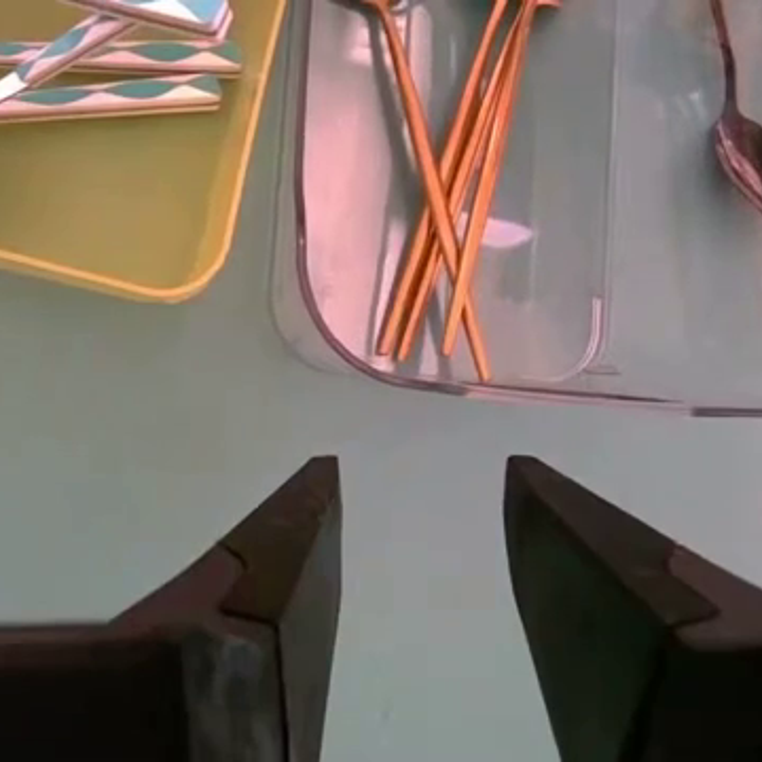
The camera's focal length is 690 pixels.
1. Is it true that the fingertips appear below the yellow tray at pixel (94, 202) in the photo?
Yes.
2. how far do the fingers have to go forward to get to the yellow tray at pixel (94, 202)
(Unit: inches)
Around 6.2 in to go.
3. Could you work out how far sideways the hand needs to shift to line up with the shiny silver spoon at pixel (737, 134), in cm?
Probably 17.9 cm right.
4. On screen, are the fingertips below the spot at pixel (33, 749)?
No.
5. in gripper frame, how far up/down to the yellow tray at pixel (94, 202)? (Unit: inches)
Move the gripper 1.2 in up.
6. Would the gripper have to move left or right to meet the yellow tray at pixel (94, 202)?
Confirmed: left.
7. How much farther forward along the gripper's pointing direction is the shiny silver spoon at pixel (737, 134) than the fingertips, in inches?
Something like 10.3 in.
